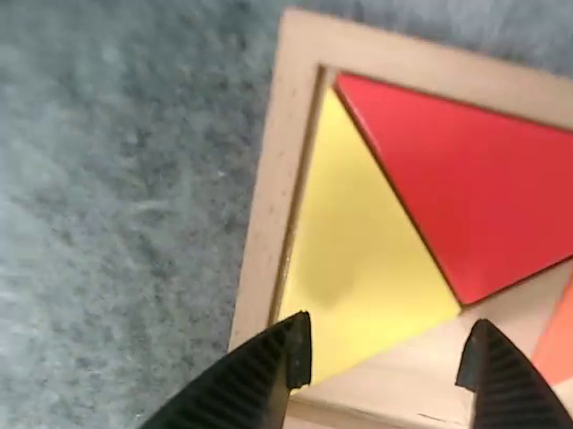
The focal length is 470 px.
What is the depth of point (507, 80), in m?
0.11
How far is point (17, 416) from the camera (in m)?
0.17
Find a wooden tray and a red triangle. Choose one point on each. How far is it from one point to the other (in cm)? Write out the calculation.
Wooden tray: pixel (395, 410), depth ≈ 15.5 cm
Red triangle: pixel (506, 195), depth ≈ 12.0 cm
Offset across the image ≈ 7.0 cm
Depth offset = 15.5 - 12.0 = 3.5 cm
Straight-line distance = √(offset across the image² + depth offset²) = √(7.0² + 3.5²) = 7.8 cm
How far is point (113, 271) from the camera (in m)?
0.15
